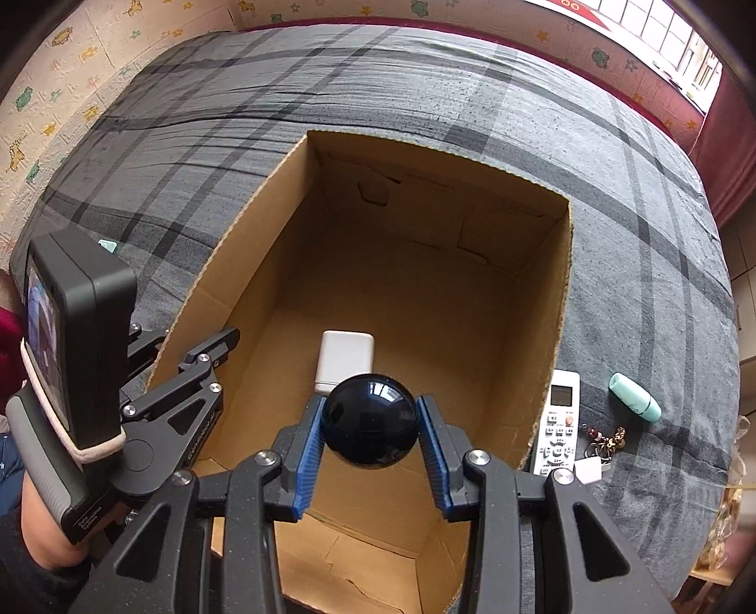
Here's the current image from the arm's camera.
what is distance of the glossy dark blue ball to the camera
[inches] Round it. ~4 inches
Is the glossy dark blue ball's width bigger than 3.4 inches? no
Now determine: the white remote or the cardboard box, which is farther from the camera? the cardboard box
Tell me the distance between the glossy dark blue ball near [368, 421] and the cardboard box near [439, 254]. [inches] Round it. ~9 inches
